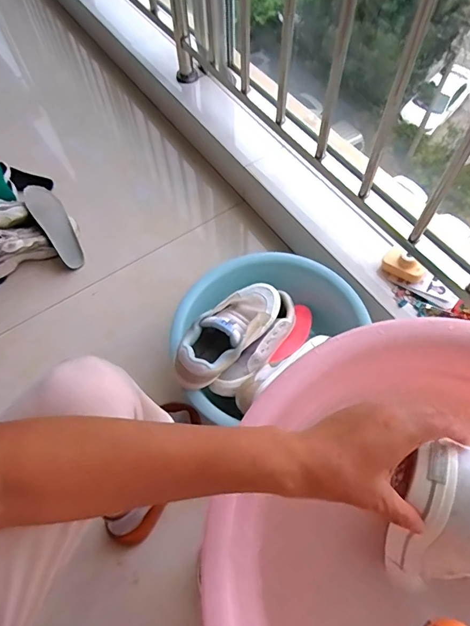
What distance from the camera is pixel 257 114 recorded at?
994mm

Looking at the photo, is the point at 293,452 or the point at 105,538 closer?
the point at 293,452

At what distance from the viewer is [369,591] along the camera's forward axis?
0.432 meters

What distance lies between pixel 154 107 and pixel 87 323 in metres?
0.908

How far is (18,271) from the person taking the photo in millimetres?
995

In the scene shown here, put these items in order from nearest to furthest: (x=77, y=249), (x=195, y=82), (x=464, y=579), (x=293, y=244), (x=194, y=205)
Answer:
1. (x=464, y=579)
2. (x=77, y=249)
3. (x=195, y=82)
4. (x=293, y=244)
5. (x=194, y=205)

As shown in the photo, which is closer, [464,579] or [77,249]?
[464,579]

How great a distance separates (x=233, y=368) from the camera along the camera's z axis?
30.28 inches

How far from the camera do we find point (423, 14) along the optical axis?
52.0 cm

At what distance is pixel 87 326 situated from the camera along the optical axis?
953 millimetres

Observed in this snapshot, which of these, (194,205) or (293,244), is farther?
(194,205)

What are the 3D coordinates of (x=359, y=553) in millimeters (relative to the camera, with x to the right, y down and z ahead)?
(129, 249, 447)

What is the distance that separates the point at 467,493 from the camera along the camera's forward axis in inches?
12.55

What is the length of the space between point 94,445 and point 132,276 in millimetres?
749

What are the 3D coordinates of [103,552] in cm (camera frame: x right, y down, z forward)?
(-22.1, 40.3, 72.8)

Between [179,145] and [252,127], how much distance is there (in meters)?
0.345

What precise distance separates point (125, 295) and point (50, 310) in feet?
0.551

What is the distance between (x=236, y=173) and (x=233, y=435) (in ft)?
3.622

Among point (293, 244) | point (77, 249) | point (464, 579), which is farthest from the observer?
point (293, 244)

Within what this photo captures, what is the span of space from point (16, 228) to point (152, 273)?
1.051 feet

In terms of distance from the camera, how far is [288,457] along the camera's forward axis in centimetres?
30.5

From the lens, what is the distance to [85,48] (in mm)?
1770

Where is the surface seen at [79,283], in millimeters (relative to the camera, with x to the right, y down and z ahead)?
(-359, -68, 983)
